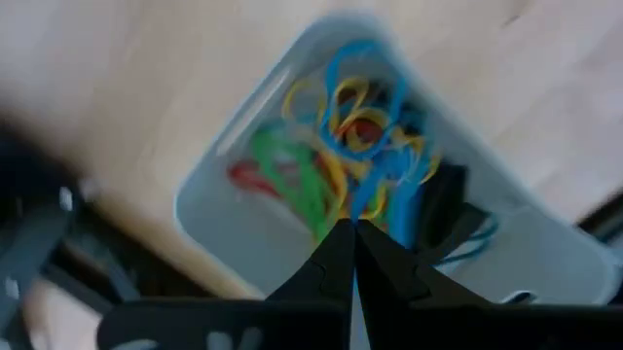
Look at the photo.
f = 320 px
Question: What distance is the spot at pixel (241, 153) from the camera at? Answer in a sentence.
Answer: The camera is separated from the spot at pixel (241, 153) by 8.5 in.

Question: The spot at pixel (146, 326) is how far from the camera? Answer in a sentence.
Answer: The camera is separated from the spot at pixel (146, 326) by 1.4 in.

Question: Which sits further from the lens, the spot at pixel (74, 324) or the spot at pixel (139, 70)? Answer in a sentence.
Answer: Comparing the spot at pixel (139, 70) with the spot at pixel (74, 324), the object at greater depth is the spot at pixel (74, 324).

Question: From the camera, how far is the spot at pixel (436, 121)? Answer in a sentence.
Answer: The distance between the lens and the spot at pixel (436, 121) is 8.3 in.

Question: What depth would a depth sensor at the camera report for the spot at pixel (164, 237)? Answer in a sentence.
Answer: The spot at pixel (164, 237) sits 10.1 in from the camera.

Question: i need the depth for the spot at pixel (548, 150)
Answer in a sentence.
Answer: From where the picture was taken, the spot at pixel (548, 150) is about 8.4 in away.

